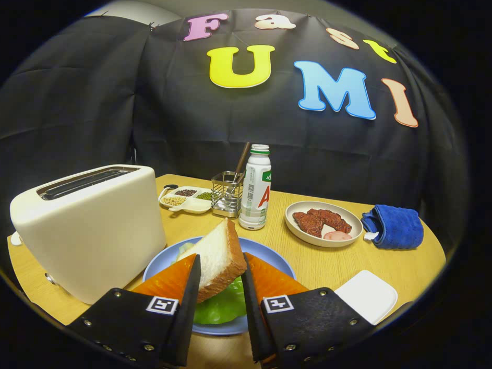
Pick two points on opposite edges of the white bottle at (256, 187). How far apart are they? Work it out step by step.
True span ~ 5.7 cm
Edge pixels: (243, 185), (270, 189)
Apparent span = sqrt((270 - 243)**2 + (189 - 185)**2) = 27 px
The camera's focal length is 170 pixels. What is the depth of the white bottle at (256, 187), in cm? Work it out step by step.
Depth = focal length * true span / apparent span = 170 * 5.7 / 27 = 35.9 cm
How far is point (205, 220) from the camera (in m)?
0.42
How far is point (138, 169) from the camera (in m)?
0.25
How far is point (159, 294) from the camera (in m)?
0.07
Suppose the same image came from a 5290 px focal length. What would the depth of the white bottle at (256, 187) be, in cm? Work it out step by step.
Depth = focal length * true span / apparent span = 5290 * 5.7 / 27 = 1116.8 cm
